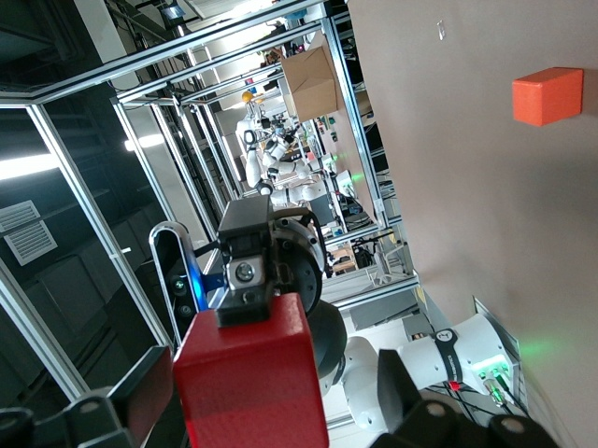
Tell me how to nudge the arm so it's aiming right at the orange cube at (547, 95).
Right: 11.1 inches, up: 6.9 inches.
relative position of the red block at (248, 385) wrt fingertips in gripper coords
Left: 0.4 inches, down: 0.0 inches, back: 0.9 inches.
Does the TCP fall short of the orange cube at (547, 95) after 6 inches along its heading?
Yes.
